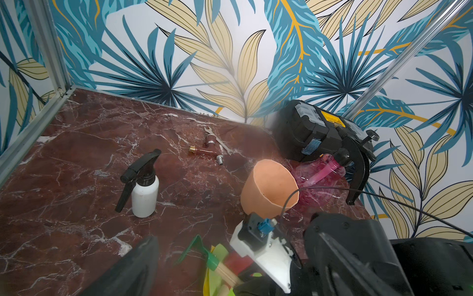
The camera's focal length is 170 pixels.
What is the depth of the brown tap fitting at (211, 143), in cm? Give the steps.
Physical size ≈ 7.0 cm
Opposite edges: (206, 154), (215, 136)
Size in pixels = √((215 - 206)² + (154 - 136)²) = 20 px
Depth = focal length · physical size / size in pixels = 170 · 7.0 / 20 = 59.5 cm
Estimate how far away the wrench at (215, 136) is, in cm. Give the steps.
Physical size ≈ 13.9 cm
Opposite edges: (205, 127), (231, 152)
Size in pixels = √((231 - 205)² + (152 - 127)²) = 36 px
Depth = focal length · physical size / size in pixels = 170 · 13.9 / 36 = 65.6 cm
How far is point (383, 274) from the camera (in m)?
0.130
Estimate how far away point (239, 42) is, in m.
0.565
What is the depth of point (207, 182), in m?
0.495
